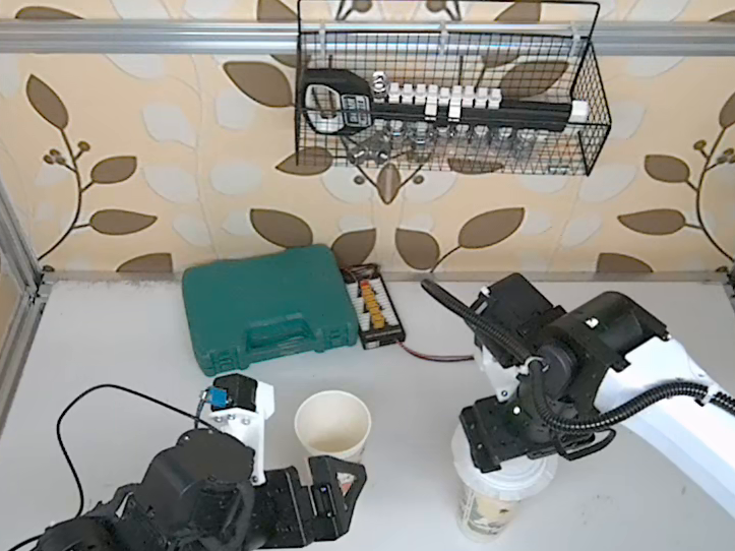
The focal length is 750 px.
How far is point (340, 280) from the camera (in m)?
1.182
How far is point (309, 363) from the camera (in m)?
1.131
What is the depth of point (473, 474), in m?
0.808
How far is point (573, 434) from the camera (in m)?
0.722
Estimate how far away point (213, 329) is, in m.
1.113
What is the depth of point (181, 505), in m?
0.490
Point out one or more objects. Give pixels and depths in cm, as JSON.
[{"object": "black screwdriver bit box", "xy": [367, 277], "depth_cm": 122.5}, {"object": "black handled scissors", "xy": [338, 100], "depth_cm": 85.2}]
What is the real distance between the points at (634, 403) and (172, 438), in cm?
31.7
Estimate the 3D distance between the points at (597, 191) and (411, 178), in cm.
28.8
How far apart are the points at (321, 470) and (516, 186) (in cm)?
70.1
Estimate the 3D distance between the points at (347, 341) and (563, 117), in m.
0.448
